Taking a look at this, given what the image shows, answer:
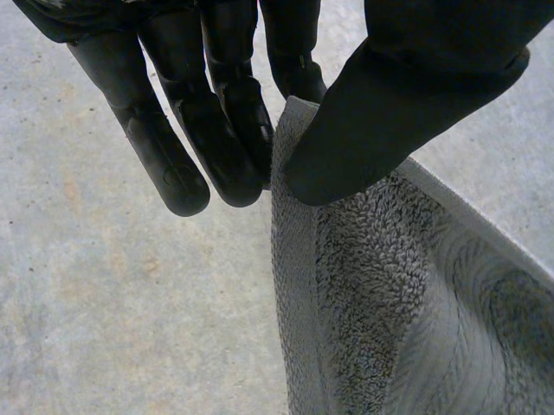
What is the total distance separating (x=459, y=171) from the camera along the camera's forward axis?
774 millimetres

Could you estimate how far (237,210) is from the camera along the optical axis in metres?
0.703

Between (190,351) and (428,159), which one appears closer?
(190,351)

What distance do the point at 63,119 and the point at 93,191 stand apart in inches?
6.06

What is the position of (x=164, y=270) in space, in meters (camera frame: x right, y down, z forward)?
(-0.219, 0.115, 0.653)

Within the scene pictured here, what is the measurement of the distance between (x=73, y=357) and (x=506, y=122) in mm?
1053

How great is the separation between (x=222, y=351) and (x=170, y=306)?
0.131m

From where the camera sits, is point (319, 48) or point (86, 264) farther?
point (319, 48)

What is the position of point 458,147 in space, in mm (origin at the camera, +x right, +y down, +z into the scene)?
(417, -146, 780)

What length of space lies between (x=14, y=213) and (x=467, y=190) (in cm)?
92.7

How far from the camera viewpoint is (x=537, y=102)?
0.835m

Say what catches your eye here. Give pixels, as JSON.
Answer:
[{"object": "towel", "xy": [389, 303]}]

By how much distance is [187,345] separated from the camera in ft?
2.104

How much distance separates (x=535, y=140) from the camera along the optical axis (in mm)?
820

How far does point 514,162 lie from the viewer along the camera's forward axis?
0.802 m

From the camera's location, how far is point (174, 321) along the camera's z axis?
643mm

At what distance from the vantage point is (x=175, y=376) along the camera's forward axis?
628 millimetres
